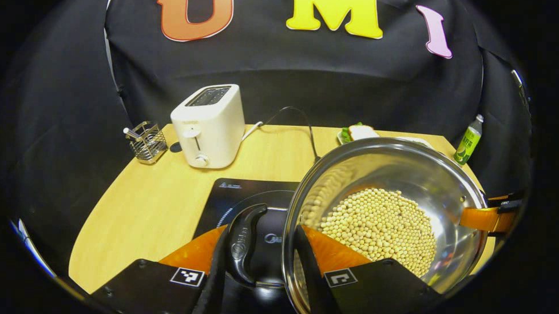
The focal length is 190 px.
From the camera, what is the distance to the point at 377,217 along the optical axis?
0.194m

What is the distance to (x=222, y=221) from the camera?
0.245 metres

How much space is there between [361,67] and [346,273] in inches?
25.18

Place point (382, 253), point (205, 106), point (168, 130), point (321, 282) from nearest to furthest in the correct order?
point (321, 282) < point (382, 253) < point (205, 106) < point (168, 130)

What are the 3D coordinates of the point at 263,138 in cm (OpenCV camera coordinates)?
(-4.6, -6.1, 51.7)

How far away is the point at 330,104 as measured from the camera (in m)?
0.588

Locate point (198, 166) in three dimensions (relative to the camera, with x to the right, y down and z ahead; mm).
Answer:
(-184, 25, 389)

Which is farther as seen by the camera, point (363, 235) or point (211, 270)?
point (363, 235)

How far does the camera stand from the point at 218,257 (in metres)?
0.092

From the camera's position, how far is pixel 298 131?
549mm

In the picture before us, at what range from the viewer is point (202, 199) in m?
0.335

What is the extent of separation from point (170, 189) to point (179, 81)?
42.4 cm

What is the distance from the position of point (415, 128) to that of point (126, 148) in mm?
1244

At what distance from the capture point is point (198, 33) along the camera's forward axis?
41.5 centimetres

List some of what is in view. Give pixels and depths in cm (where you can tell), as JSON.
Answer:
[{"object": "black induction cooktop", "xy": [243, 195], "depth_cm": 29.0}, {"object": "cable", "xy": [312, 142]}, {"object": "steel pot", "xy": [397, 167], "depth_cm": 21.2}, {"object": "small wire rack", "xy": [146, 141]}, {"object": "white toaster", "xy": [209, 124], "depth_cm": 32.4}]

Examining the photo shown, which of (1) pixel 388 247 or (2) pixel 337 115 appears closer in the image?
(1) pixel 388 247

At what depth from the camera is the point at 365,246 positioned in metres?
0.166

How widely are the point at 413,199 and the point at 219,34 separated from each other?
67.4 centimetres
